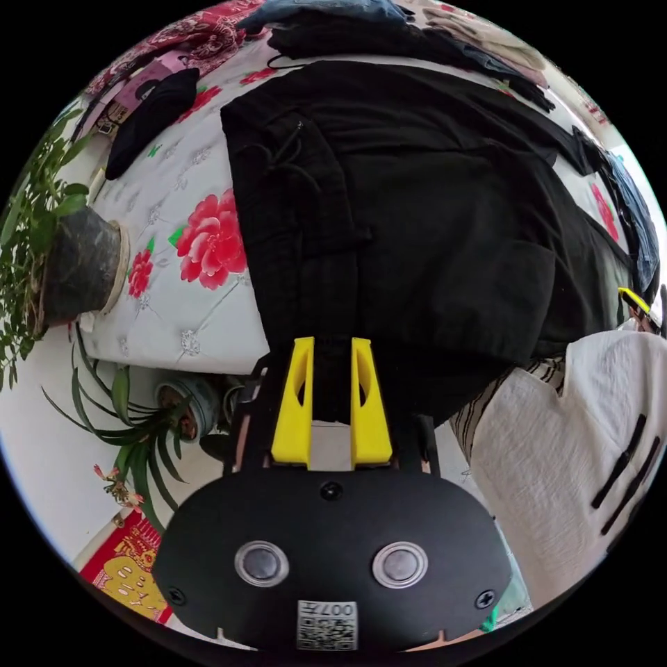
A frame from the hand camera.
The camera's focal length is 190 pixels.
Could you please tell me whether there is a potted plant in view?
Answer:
Yes, there are potted plants on the left side of the photo.
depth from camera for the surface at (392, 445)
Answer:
6.4 cm.
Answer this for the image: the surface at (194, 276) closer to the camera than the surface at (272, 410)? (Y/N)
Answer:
N
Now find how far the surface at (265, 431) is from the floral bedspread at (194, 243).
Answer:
Around 21.8 cm, point to point.
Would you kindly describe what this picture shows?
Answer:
A fisheye view shows a black gripper with two yellow fingers in front of a black garment on a white cloth with red flowers, with potted plants to the left, more folded clothes at the back and a person in a white top on the right.
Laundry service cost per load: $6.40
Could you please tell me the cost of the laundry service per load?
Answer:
The laundry service costs $6.40 per load.
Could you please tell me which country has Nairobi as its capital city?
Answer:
Nairobi is the capital city of Kenya.
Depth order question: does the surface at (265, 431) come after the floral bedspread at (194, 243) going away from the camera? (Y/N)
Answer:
N
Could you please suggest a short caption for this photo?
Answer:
A gripper with yellow fingers reaches toward dark clothing laid on a floral-patterned surface.
